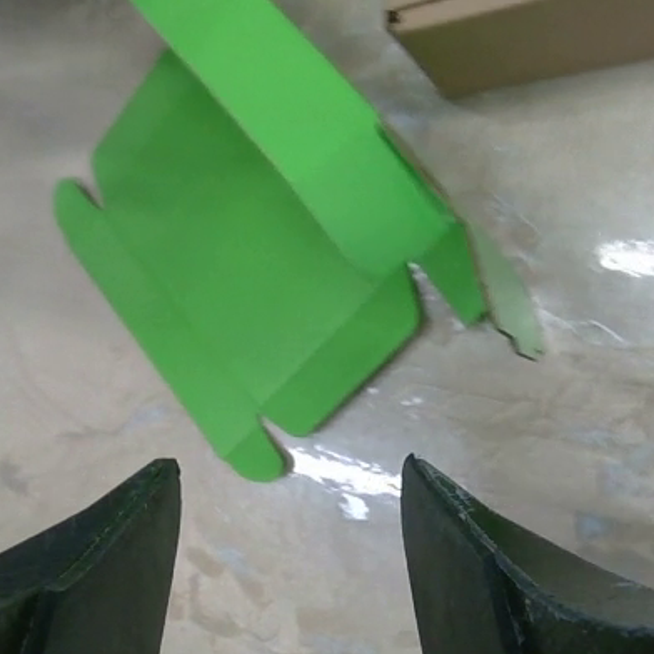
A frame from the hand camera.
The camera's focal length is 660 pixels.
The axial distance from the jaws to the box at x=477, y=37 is 9.7 cm.
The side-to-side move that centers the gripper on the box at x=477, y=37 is 4.9 cm right.
